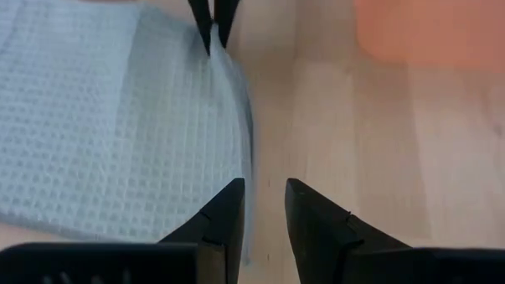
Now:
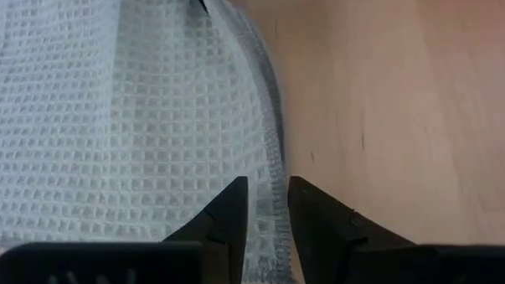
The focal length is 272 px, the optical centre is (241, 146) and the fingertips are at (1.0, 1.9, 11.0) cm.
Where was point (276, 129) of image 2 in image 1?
[250, 154]
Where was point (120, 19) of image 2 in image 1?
[133, 44]
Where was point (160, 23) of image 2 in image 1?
[166, 54]
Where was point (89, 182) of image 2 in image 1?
[88, 175]
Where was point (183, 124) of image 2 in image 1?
[176, 139]
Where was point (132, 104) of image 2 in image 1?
[136, 116]
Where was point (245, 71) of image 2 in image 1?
[230, 111]
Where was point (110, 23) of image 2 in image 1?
[123, 45]
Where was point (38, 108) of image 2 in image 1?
[41, 102]
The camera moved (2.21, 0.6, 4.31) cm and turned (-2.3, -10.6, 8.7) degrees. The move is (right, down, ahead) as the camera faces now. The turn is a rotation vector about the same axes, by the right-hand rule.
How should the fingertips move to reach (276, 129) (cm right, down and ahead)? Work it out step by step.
In image 1: (250, 154)
Lens distortion: small
Without the rotation = (250, 154) rotated by (2.3, 10.6, -8.7) degrees = (301, 138)
Disparity in x = 301 - 276 = 25 px
Pixels from centre = 301 - 241 = 60 px
Depth = (focal length * move right - pixels from centre * move ahead) / disparity = (272 * 2.21 - 60 * 4.31) / 25 = (601.12 - 258.6) / 25 = 342.52 / 25 = 13.7 cm
Right of the camera = (x - centre x) * depth / focal length = (276 - 241) * 13.7 / 272 = 1.8 cm
Down from the camera = (y - centre y) * depth / focal length = (129 - 146) * 13.7 / 272 = -0.9 cm
Offset = (right, down, depth) - fingertips = (1.8, -0.9, 13.7) - (1.0, 1.9, 11.0) = (0.8, -2.8, 2.7) cm
Between the fingers? no
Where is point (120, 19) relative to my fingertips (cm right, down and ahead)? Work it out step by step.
In image 1: (133, 44)
Lens distortion: small
Without the rotation = (133, 44) rotated by (2.3, 10.6, -8.7) degrees = (173, 51)
Disparity in x = 173 - 120 = 53 px
Pixels from centre = 173 - 241 = -68 px
Depth = (focal length * move right - pixels from centre * move ahead) / disparity = (272 * 2.21 - (-68) * 4.31) / 53 = (601.12 - (-293.08)) / 53 = 894.2 / 53 = 16.9 cm
Right of the camera = (x - centre x) * depth / focal length = (120 - 241) * 16.9 / 272 = -7.5 cm
Down from the camera = (y - centre y) * depth / focal length = (19 - 146) * 16.9 / 272 = -7.9 cm
Offset = (right, down, depth) - fingertips = (-7.5, -7.9, 16.9) - (1.0, 1.9, 11.0) = (-8.5, -9.8, 5.9) cm
Between the fingers? no
